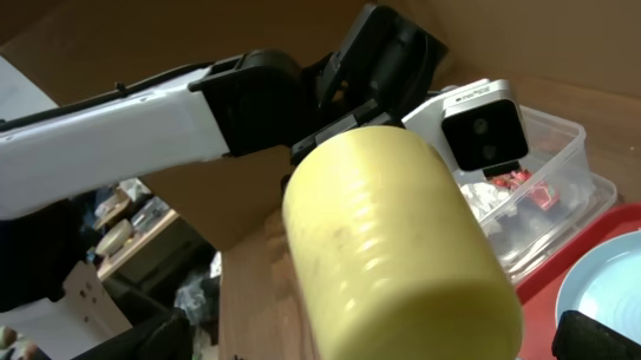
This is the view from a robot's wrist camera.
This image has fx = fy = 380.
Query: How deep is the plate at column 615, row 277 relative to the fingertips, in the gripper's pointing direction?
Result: approximately 10 inches
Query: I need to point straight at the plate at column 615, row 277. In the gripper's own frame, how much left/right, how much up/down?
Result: 10 inches to the right / 7 inches down
